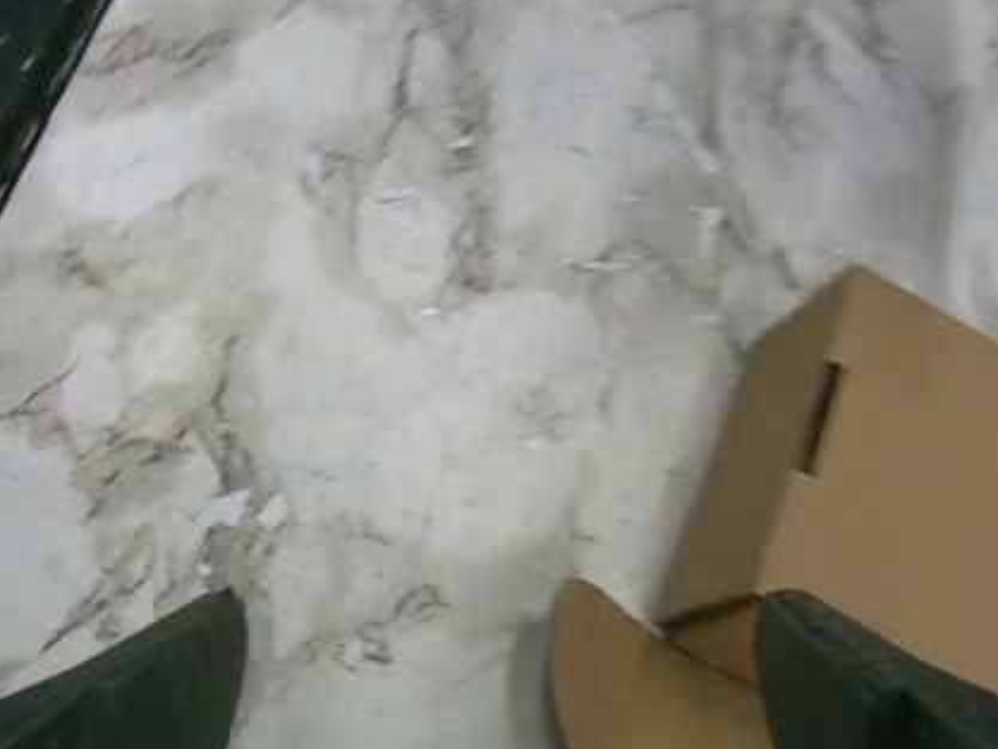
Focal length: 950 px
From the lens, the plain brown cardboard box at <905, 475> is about 21.3 centimetres away.
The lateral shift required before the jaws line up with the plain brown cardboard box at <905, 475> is 9.1 centimetres right.
